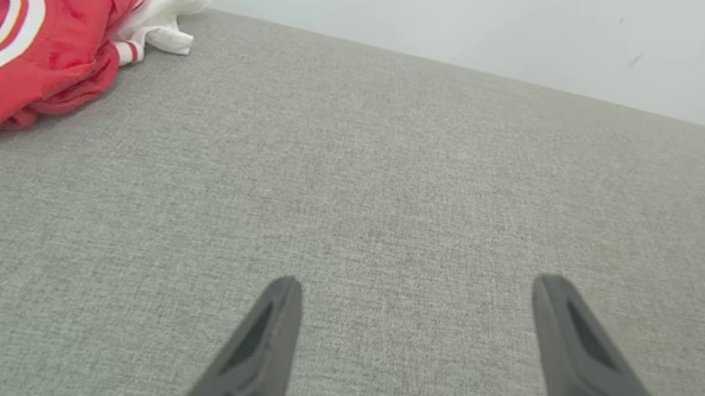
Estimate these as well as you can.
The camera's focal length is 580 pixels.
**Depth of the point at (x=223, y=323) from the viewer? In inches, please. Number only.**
8.3

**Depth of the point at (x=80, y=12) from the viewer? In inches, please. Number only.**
12.4

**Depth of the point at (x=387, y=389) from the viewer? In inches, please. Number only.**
7.7

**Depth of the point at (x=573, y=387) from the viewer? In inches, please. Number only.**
3.1

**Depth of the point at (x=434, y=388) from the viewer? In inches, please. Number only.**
7.8

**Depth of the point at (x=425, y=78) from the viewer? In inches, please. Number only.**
16.6

